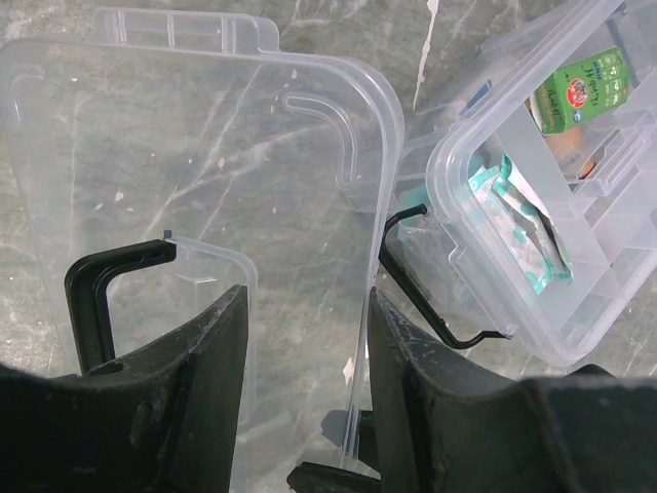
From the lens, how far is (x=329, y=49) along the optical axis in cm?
29.1

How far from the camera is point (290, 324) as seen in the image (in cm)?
30.2

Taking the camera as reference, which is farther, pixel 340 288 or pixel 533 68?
pixel 340 288

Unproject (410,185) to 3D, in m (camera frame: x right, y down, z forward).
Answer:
(0.047, -0.036, 0.228)

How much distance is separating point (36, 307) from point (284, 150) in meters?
0.19

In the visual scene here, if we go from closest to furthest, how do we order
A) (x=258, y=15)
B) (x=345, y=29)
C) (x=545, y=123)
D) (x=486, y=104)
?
(x=486, y=104) → (x=545, y=123) → (x=258, y=15) → (x=345, y=29)

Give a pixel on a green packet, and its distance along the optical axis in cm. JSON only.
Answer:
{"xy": [581, 90], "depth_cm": 21.7}

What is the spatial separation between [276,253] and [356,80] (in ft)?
0.47

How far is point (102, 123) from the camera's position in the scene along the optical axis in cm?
24.3

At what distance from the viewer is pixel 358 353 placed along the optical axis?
32.7cm

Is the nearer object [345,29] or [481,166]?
[481,166]

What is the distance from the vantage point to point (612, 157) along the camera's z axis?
24.1 cm

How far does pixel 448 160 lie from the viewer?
0.19 m

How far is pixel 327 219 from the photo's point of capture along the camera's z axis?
1.000 ft

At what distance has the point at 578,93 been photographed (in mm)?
217

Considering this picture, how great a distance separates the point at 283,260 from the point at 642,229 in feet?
0.78

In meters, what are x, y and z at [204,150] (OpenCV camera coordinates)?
(-0.081, -0.065, 0.266)

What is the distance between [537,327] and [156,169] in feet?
0.81
